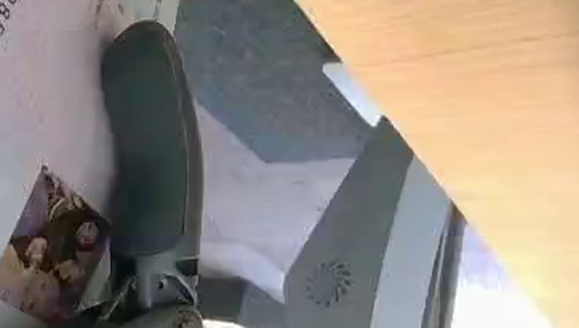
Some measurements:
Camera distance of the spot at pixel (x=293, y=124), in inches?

approx. 74.0 inches

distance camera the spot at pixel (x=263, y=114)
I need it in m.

approx. 1.865 meters

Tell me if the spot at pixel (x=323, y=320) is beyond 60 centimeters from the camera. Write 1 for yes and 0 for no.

1

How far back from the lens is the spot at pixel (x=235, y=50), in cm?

approx. 162.7 centimeters

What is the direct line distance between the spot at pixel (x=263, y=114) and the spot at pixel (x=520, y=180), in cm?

approx. 155.5 centimeters

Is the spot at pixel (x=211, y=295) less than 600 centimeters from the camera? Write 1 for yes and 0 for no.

1

